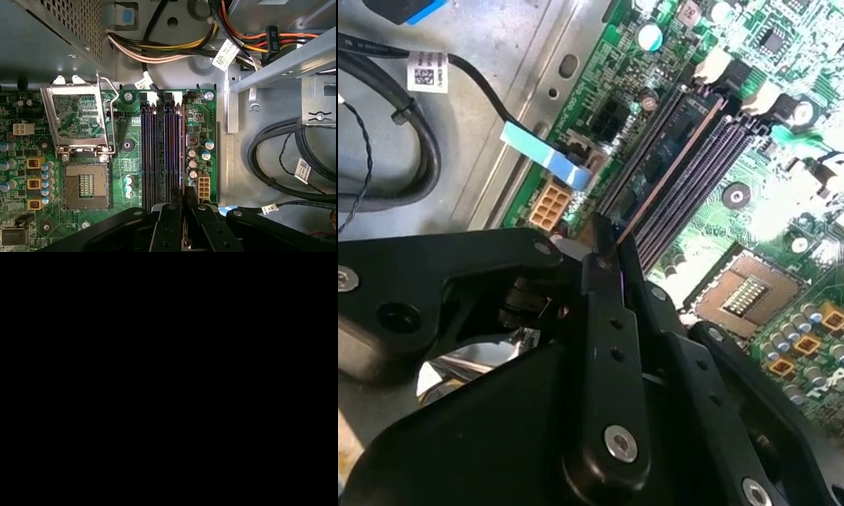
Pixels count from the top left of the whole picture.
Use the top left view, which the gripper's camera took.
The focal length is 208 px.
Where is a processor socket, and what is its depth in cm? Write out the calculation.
Location: (86, 186)
Edge pixels: (64, 186), (109, 186)
Span in the image = 109 − 64 = 45 px
Physical span ≈ 4.0 cm
Distance from the camera = focal length × physical span ÷ span in the image = 208 × 4.0 ÷ 45 = 18.5 cm
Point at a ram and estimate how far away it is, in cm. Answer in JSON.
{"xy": [181, 157], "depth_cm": 17.7}
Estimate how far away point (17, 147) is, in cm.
18.5
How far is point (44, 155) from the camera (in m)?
0.186
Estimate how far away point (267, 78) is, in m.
0.126
